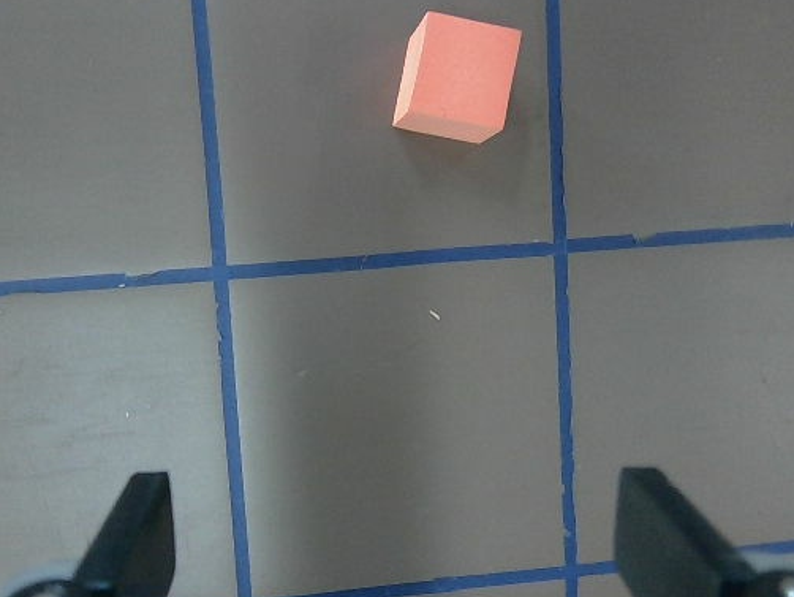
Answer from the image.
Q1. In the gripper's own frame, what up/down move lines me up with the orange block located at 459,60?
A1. 12.3 cm up

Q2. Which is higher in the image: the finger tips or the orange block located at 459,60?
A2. the orange block located at 459,60

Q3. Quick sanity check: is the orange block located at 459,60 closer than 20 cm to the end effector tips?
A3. no

